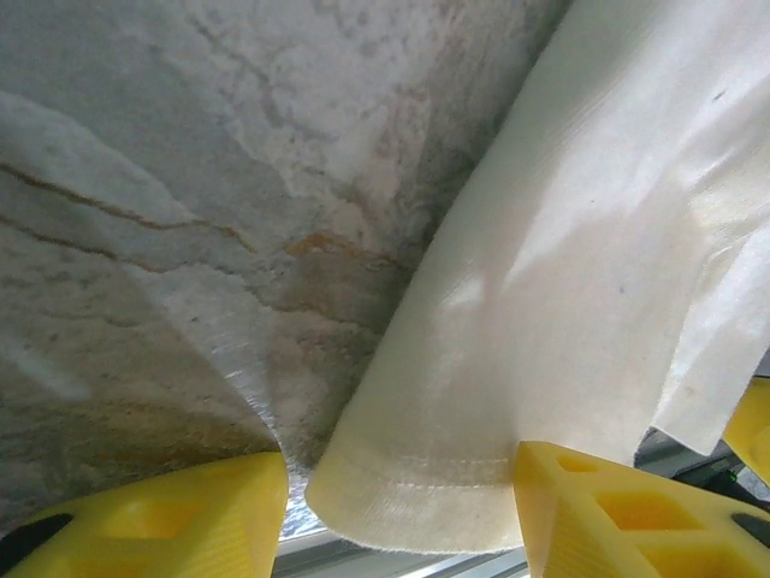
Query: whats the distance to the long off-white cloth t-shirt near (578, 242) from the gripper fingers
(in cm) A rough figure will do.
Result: 6
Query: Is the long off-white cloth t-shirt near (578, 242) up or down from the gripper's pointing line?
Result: up
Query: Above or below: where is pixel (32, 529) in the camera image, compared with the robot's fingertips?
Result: below
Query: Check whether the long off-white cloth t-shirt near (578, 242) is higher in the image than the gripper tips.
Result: yes
